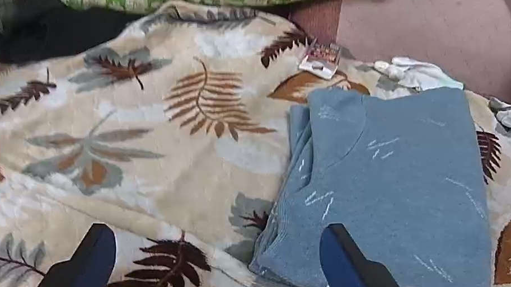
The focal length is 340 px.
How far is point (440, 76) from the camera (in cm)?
50.0
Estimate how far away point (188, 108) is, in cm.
44.2
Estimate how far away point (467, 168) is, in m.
0.293
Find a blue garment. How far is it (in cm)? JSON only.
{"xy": [394, 172], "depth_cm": 30.6}
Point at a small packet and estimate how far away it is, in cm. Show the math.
Location: (320, 61)
Endpoints: (305, 51), (338, 65)
Apparent size = sqrt((338 - 305)^2 + (65 - 51)^2) = 36 px
True size: about 5.9 cm
Depth = focal length * true size / apparent size = 340 * 5.9 / 36 = 55.7 cm
